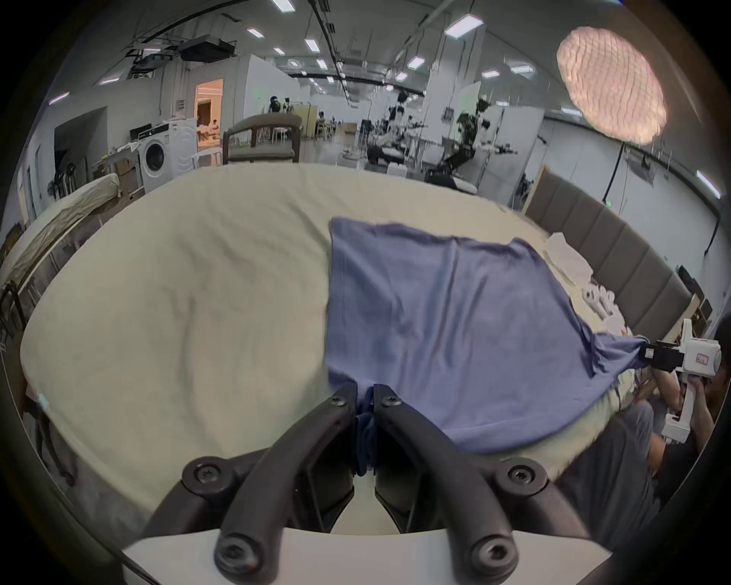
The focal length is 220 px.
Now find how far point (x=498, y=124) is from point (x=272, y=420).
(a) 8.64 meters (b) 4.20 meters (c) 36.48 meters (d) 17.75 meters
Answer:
(b)
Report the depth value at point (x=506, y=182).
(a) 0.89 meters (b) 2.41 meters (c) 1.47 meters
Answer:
(b)
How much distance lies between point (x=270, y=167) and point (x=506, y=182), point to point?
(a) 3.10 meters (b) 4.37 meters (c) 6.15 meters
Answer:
(a)
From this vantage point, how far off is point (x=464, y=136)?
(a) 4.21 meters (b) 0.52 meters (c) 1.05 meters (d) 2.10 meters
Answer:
(d)
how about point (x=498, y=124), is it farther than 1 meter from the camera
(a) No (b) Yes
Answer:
(b)
